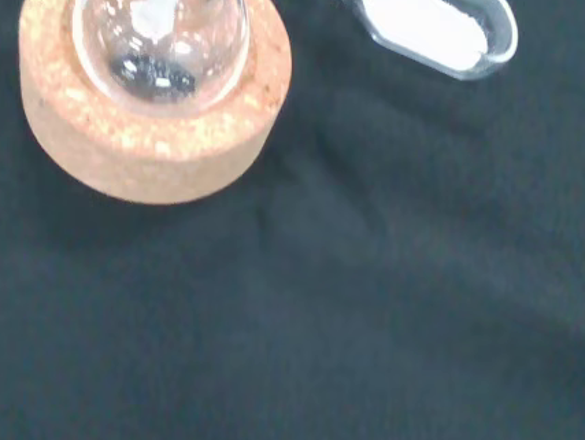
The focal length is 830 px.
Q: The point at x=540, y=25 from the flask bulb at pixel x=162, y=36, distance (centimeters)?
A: 17.4 centimeters
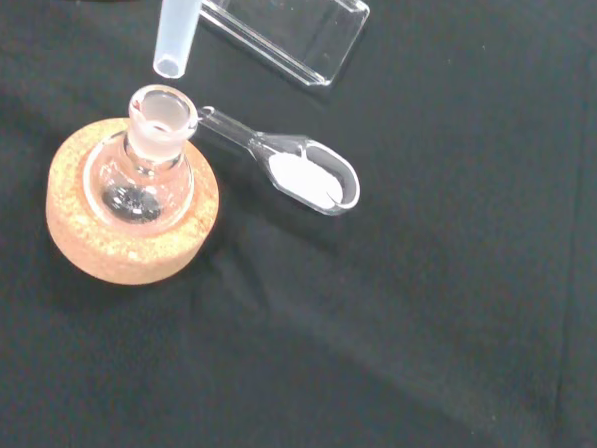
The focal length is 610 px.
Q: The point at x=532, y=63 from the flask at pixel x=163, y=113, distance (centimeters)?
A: 40.1 centimeters
